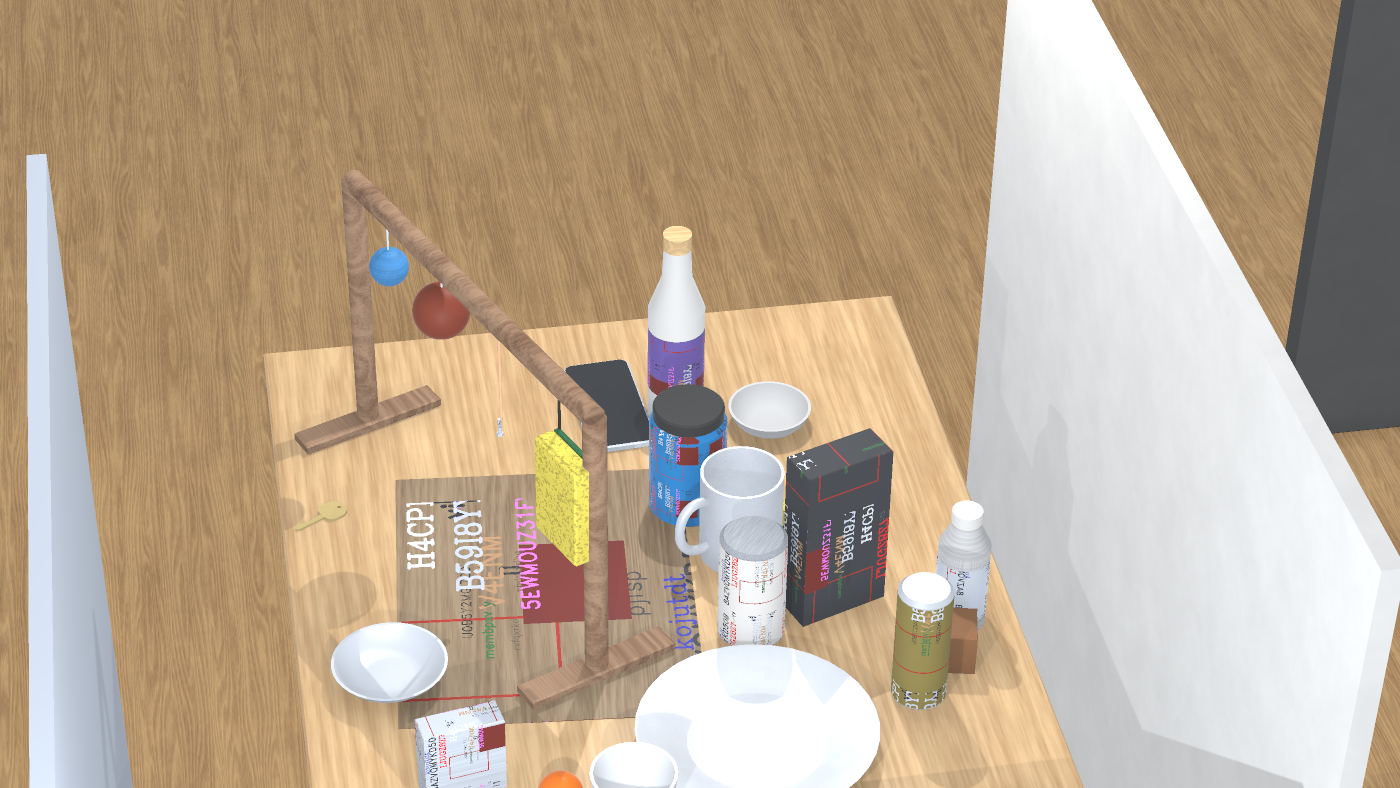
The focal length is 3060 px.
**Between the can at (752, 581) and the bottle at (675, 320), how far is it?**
1.2 ft

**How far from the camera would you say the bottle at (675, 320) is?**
10.4 ft

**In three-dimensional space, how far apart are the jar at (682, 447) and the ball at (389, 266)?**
1.1 ft

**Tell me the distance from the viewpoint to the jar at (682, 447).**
10.0 ft

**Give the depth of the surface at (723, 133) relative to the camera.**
17.8 ft

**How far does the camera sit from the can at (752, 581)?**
9.6 ft

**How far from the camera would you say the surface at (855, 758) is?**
9.3 ft

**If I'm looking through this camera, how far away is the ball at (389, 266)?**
10.0 ft

